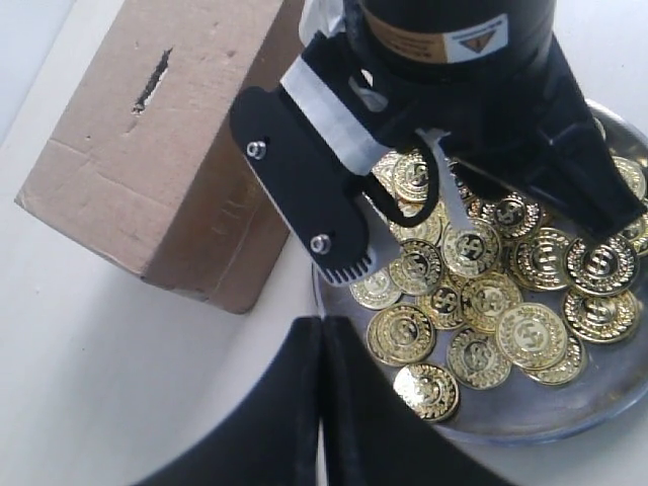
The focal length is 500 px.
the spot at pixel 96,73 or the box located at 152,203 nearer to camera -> The box located at 152,203.
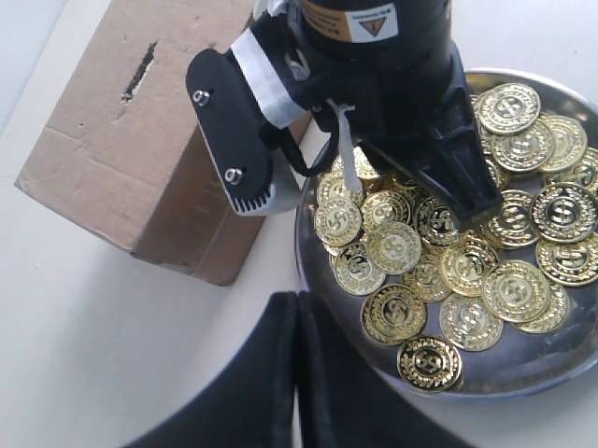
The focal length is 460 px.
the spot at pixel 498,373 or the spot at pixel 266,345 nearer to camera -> The spot at pixel 266,345.
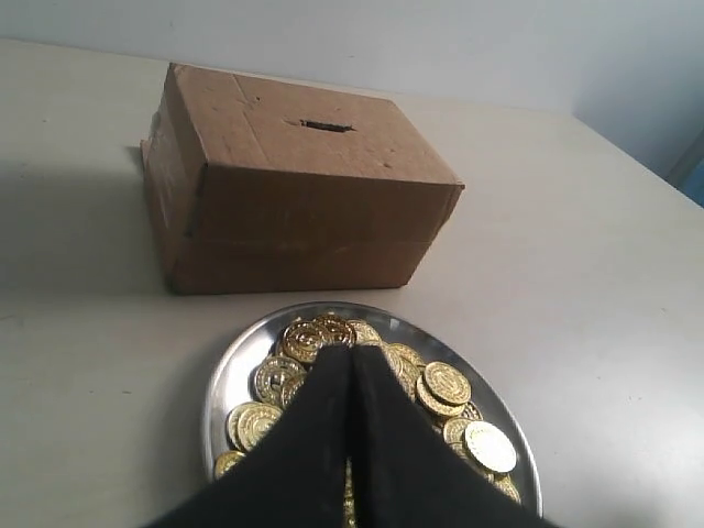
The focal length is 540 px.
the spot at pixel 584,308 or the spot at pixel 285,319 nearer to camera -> The spot at pixel 285,319.
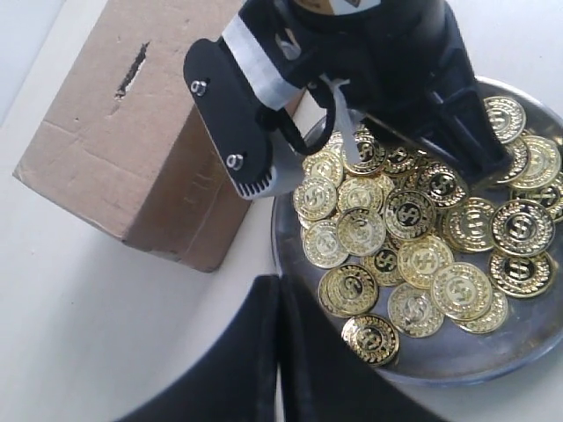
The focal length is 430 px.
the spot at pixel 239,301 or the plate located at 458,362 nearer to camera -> The plate located at 458,362.
